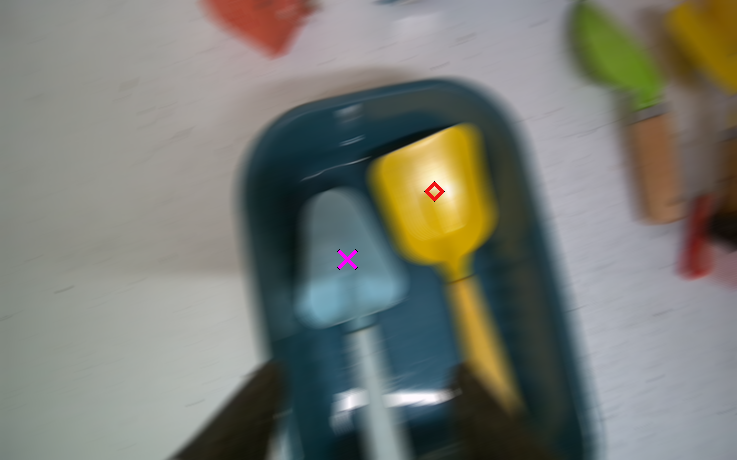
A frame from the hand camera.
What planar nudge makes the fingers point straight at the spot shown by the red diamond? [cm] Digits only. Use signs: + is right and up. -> +4.8, +2.8
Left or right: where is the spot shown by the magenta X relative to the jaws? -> left
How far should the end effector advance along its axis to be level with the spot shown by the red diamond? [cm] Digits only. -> 11.3
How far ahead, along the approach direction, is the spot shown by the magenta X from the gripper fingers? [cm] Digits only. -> 9.3
